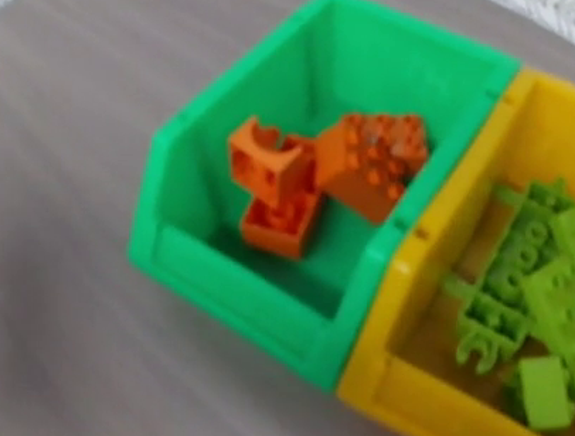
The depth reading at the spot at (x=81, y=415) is 268 mm.
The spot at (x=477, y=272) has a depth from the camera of 290 mm.
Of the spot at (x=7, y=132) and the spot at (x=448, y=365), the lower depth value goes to the spot at (x=448, y=365).
